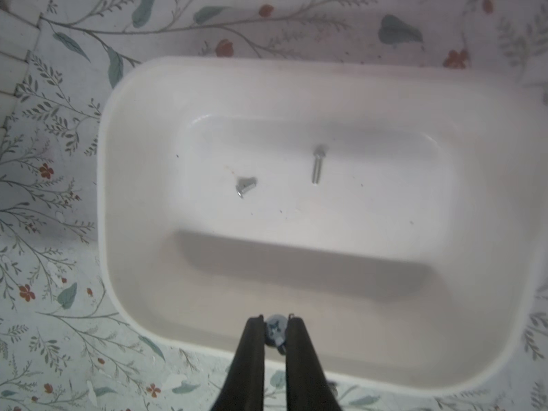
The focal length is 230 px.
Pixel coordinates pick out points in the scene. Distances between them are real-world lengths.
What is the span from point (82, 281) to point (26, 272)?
0.218ft

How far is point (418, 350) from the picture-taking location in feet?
0.50

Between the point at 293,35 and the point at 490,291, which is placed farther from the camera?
the point at 293,35

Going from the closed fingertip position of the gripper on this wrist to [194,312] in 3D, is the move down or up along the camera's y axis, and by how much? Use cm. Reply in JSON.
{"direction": "down", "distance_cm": 2.6}

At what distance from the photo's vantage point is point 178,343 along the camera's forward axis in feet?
0.49

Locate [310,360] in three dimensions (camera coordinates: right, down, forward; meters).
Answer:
(0.011, 0.044, 0.070)

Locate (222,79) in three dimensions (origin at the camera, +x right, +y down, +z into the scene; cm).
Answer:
(-3.0, -6.9, 13.4)

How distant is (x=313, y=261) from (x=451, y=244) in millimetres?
103

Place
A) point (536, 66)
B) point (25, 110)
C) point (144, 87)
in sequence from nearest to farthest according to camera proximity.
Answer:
point (144, 87) < point (536, 66) < point (25, 110)

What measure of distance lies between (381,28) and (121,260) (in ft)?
0.79

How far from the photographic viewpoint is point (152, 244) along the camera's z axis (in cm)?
18.9

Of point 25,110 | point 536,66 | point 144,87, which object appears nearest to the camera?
point 144,87

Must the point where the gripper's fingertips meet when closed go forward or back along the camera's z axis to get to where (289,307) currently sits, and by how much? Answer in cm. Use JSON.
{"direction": "forward", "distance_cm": 10.4}

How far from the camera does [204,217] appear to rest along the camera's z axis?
0.667 ft

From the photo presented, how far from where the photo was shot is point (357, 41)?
0.17m

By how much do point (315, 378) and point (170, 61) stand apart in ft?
0.49

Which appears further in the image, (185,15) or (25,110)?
(25,110)

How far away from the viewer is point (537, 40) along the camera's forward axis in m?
0.15

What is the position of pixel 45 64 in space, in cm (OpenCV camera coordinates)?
(-20.9, -12.0, 20.8)

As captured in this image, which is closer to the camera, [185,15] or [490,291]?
[490,291]

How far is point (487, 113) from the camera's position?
11.8cm

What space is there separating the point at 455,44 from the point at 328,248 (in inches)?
6.57

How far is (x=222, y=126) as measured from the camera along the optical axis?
0.618ft

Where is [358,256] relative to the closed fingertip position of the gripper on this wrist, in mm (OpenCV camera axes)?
(68, -10, 94)

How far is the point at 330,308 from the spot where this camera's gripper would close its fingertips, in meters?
0.11

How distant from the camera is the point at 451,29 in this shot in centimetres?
16.1

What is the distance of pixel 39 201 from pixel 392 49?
13.59 inches
